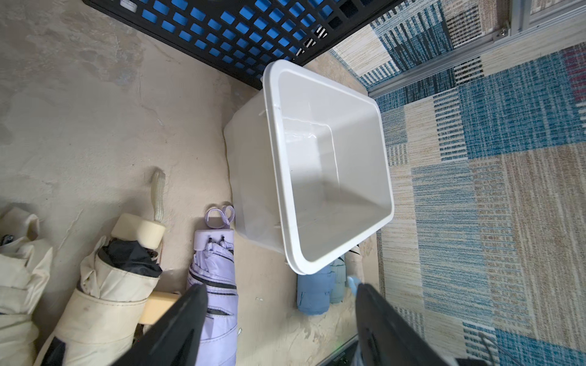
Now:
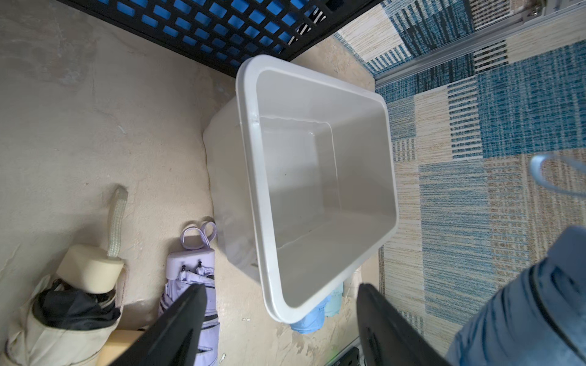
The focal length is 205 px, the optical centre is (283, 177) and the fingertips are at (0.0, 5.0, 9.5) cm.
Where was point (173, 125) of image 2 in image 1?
[199, 121]
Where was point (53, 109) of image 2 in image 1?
[110, 102]
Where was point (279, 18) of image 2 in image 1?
[290, 34]
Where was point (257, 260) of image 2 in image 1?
[280, 219]
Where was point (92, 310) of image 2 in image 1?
[146, 259]
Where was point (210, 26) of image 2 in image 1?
[233, 41]
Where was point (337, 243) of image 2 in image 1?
[340, 227]
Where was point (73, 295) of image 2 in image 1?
[132, 244]
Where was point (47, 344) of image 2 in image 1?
[114, 280]
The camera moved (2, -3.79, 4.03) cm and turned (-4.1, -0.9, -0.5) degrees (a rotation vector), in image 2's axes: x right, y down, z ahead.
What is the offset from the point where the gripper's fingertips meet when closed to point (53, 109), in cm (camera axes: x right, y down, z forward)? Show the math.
Same point in image 1: (110, 102)
Lens distortion: small
Without the rotation = (110, 102) rotated by (4.1, 0.9, 0.5) degrees = (111, 84)
Shift in x = 111 - 53 = 58 px
Pixels from centre = 111 - 283 = -172 px
Depth = (focal length * move right - pixels from centre * move ahead) / shift = (205 * 2 - (-172) * 4.03) / 58 = (410 - (-693.16)) / 58 = 1103.16 / 58 = 19.0 cm
Right of the camera: about -21.5 cm
Down from the camera: about -6.0 cm
Offset = (right, down, depth) - fingertips = (-21.5, -6.0, 19.0) - (0.0, 5.0, 9.5) = (-21.5, -11.0, 9.5) cm
Between the fingers? no
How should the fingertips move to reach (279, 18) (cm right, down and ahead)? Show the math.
Same point in image 1: (290, 34)
Lens distortion: small
Without the rotation = (290, 34) rotated by (4.1, 0.9, 0.5) degrees = (295, 11)
Shift in x = 295 - 279 = 16 px
Pixels from centre = 295 - 283 = 12 px
Depth = (focal length * move right - pixels from centre * move ahead) / shift = (205 * 2 - 12 * 4.03) / 16 = (410 - 48.36) / 16 = 361.64 / 16 = 22.6 cm
Right of the camera: about -0.5 cm
Down from the camera: about -16.5 cm
Offset = (right, down, depth) - fingertips = (-0.5, -16.5, 22.6) - (0.0, 5.0, 9.5) = (-0.5, -21.5, 13.1) cm
Between the fingers? no
